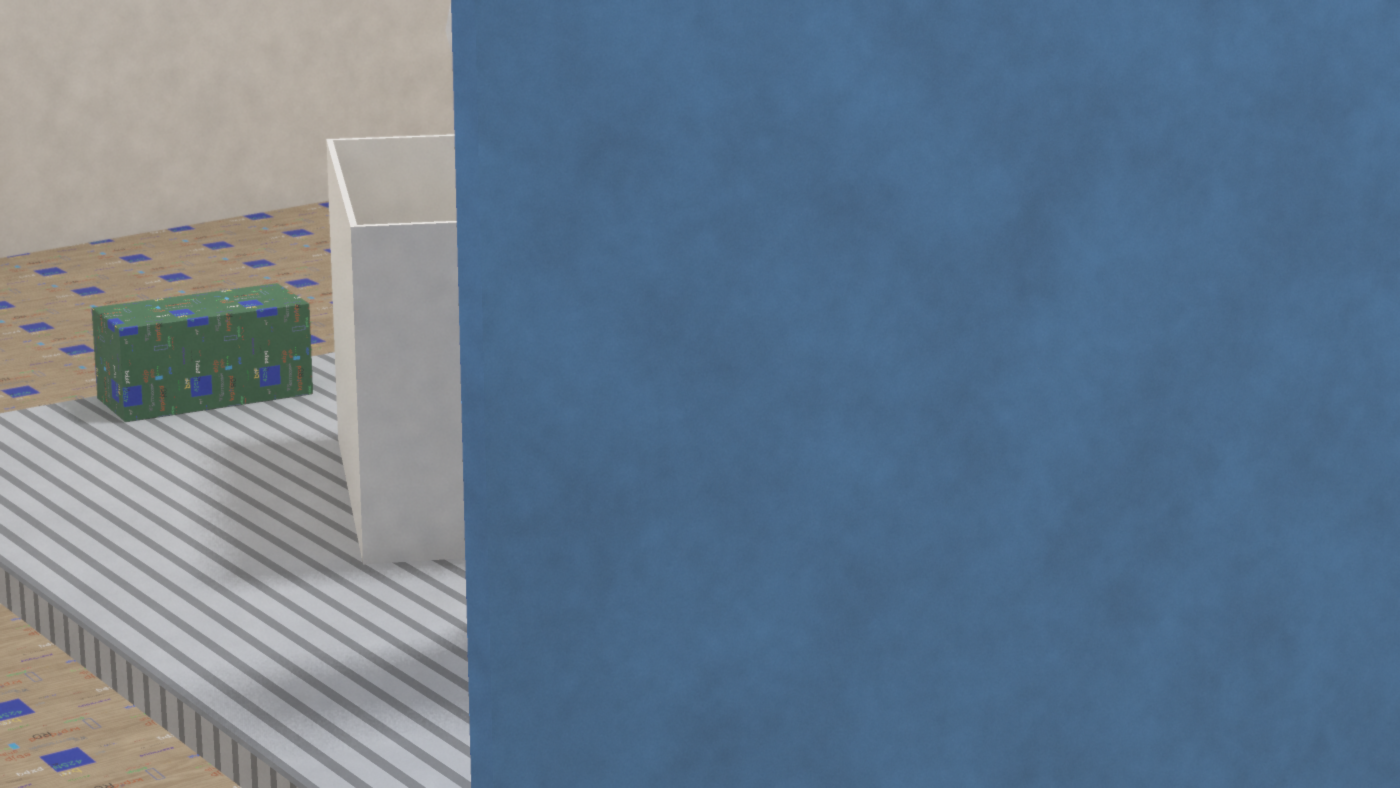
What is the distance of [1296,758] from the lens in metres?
1.639

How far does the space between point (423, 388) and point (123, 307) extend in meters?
0.431

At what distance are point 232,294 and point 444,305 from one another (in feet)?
1.433

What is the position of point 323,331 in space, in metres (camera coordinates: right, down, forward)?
(-0.657, -0.109, 5.010)

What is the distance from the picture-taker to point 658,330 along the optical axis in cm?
130.0

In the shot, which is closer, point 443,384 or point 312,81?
point 443,384

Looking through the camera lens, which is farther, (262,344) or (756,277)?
(262,344)

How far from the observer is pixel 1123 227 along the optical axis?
1456mm

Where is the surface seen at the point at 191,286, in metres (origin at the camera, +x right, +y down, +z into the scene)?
(-0.939, -0.198, 5.301)

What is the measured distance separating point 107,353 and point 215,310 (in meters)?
0.085

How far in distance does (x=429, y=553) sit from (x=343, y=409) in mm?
180

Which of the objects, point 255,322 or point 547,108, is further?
point 255,322

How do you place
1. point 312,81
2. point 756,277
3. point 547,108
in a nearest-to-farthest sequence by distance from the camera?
point 547,108, point 756,277, point 312,81

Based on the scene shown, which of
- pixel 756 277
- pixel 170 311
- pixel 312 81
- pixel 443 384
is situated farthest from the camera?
pixel 312 81

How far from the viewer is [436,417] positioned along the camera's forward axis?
1.801m

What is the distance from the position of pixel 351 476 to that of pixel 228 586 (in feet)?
0.496

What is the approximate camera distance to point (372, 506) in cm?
181.0

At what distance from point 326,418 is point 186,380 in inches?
4.24

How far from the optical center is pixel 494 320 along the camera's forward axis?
124.7 cm

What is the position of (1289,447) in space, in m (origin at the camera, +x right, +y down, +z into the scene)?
(0.323, 0.029, 1.571)

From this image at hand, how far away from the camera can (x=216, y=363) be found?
6.972 feet

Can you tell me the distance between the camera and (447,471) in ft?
5.946

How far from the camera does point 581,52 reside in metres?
1.239
